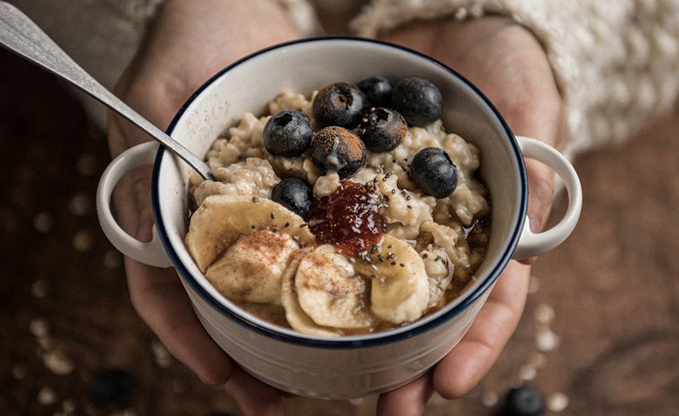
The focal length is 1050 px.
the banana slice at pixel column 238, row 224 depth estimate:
13 inches
